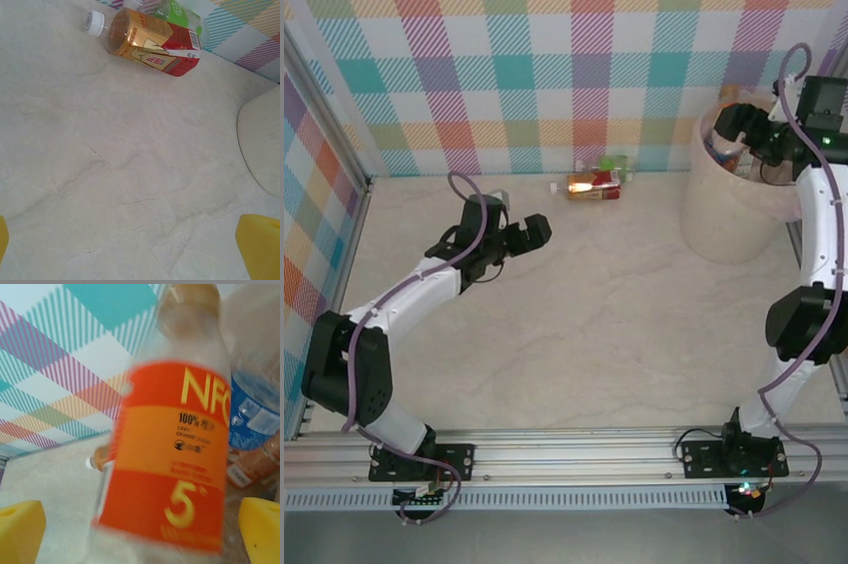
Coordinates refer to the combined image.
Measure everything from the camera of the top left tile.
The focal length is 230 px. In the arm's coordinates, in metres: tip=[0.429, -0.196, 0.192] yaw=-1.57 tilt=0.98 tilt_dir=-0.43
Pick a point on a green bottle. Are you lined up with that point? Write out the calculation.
Green bottle: at (181, 11)
Where the gripper would land, going straight down: (31, 233)
Gap right in the picture: about 0.177 m
Gap up in the picture: about 0.342 m
Picture right, in the arm's axes = (cos(yaw), sin(yaw)) = (cos(-1.57), sin(-1.57)) = (0.001, -1.000)
Picture up, in the arm's axes = (-sin(yaw), cos(yaw)) = (1.000, 0.001)
Move = gap right * picture right + gap up * picture up = 0.177 * (0.001, -1.000) + 0.342 * (1.000, 0.001) = (0.342, -0.177) m
New position = tip + move = (0.429, -0.196) + (0.342, -0.177) = (0.771, -0.373) m
Length of the move = sqrt(0.342^2 + (-0.177)^2) = 0.385 m
Lined up (within 0.02 m)? 0.385 >= 0.02, so no
